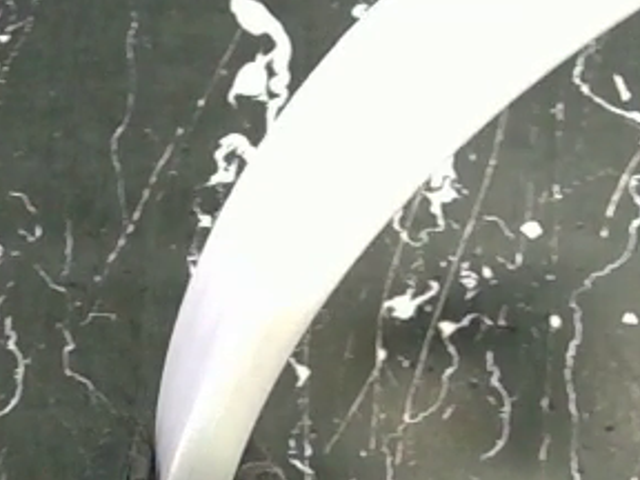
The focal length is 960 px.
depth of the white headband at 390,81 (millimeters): 90
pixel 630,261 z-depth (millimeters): 376
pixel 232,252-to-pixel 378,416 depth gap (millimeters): 269
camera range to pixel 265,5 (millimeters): 403
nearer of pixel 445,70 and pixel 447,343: pixel 445,70
